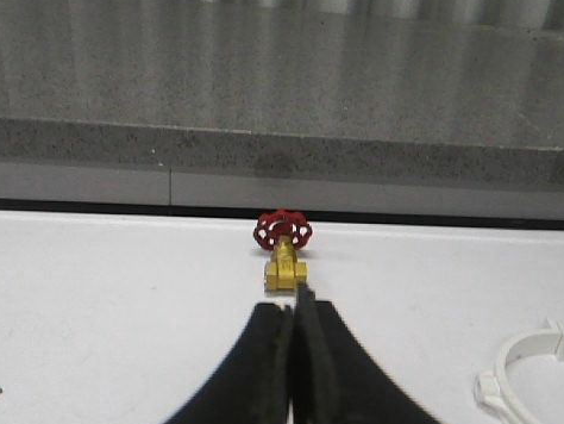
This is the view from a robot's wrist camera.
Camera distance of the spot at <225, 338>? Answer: 43.2 cm
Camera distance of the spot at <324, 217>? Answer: 60.1 cm
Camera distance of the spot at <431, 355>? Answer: 43.3 cm
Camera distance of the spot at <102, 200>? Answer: 57.9 cm
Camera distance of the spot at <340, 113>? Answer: 59.3 cm
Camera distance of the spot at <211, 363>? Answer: 41.0 cm
